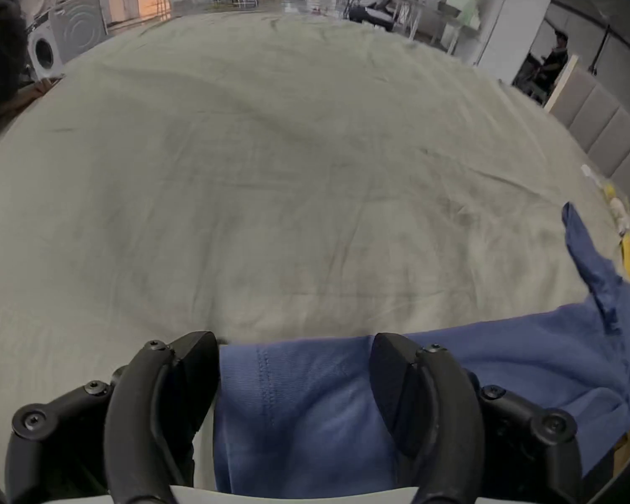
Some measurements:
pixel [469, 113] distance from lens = 26.2 centimeters
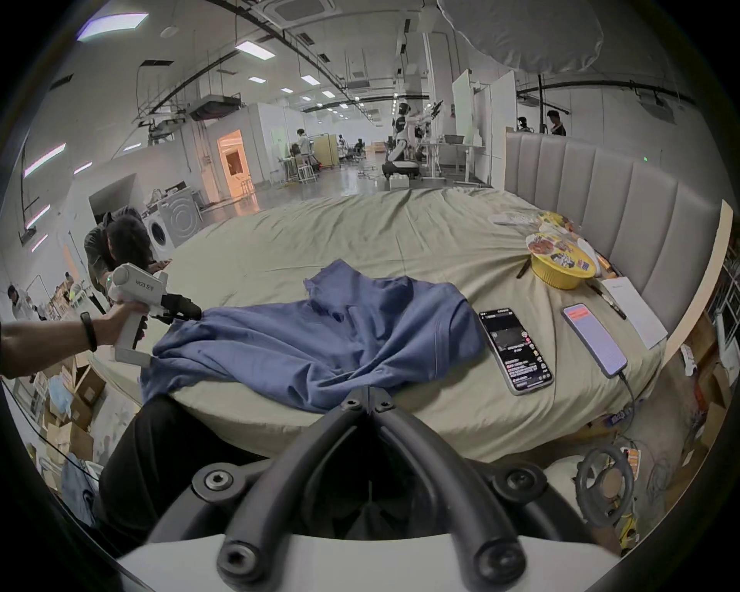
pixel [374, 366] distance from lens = 26.2 centimeters
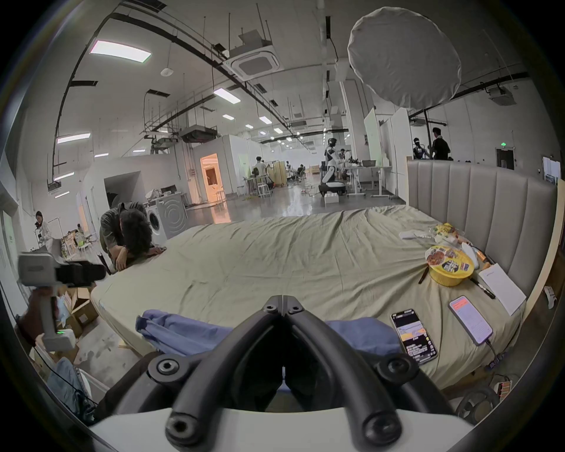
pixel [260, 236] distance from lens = 96.5 centimeters
